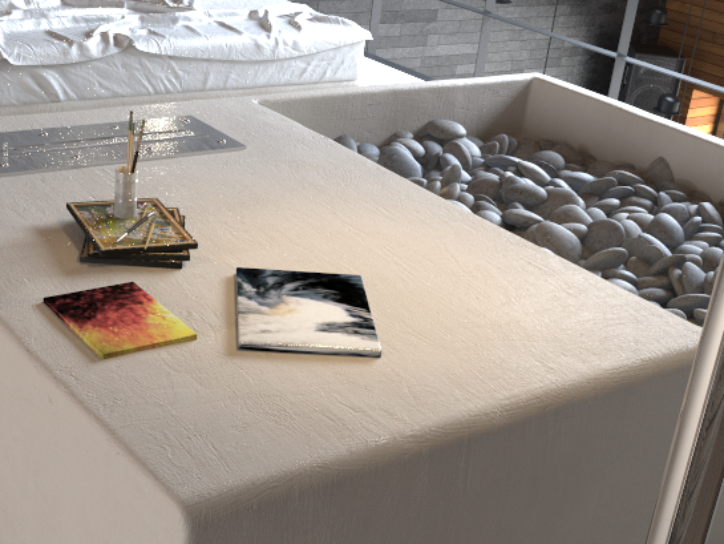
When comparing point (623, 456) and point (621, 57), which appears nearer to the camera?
point (623, 456)

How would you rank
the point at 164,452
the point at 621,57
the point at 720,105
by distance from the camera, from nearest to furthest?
the point at 164,452 < the point at 621,57 < the point at 720,105

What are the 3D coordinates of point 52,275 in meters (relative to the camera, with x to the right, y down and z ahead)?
(-0.61, 0.01, 2.30)

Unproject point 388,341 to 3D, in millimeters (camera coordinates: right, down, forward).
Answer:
(50, 130, 2219)

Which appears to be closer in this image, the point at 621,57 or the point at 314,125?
the point at 314,125

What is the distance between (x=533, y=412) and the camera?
2079mm

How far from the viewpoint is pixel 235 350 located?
6.92 ft

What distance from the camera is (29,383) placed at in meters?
2.01

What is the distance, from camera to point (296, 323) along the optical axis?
2.21 m

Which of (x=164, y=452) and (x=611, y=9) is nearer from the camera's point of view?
(x=164, y=452)

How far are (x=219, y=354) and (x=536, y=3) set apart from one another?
8302 mm

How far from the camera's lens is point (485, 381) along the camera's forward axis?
2.12 meters

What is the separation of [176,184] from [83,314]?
798mm

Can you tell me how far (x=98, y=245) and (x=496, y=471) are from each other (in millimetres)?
924

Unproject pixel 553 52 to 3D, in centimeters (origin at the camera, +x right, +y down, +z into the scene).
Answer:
(164, -188, 1022)

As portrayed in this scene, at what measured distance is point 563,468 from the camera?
2.19 metres

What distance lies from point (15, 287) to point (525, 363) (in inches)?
38.5

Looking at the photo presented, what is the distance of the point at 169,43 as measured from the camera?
13.4 feet

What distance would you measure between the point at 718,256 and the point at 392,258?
116 cm

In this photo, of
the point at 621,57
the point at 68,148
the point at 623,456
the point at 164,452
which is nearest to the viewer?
the point at 164,452

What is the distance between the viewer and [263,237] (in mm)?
2631

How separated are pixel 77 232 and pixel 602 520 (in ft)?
4.10

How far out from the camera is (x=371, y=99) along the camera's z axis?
3.96 meters
